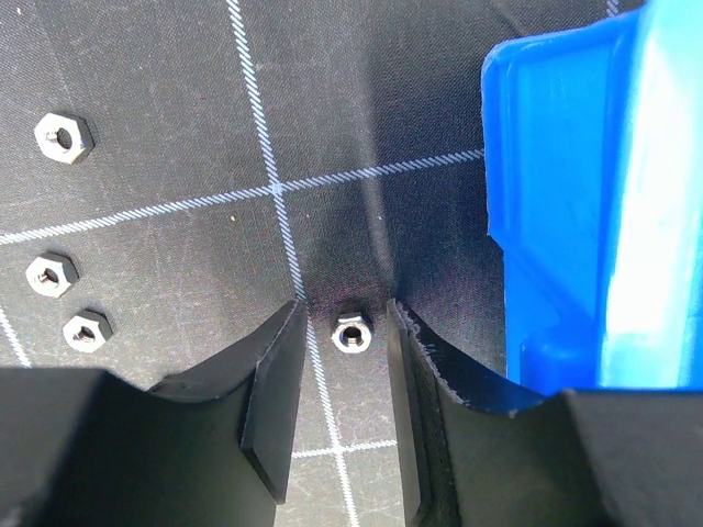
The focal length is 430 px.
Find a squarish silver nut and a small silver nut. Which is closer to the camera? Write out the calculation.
Squarish silver nut: pixel (86, 332), depth: about 15.4 cm
Small silver nut: pixel (64, 139), depth: about 13.0 cm
Comparison: 13.0 < 15.4
Closer to the camera: small silver nut
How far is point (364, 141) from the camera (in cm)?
13.1
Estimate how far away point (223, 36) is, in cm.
12.1
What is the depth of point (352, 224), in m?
0.141
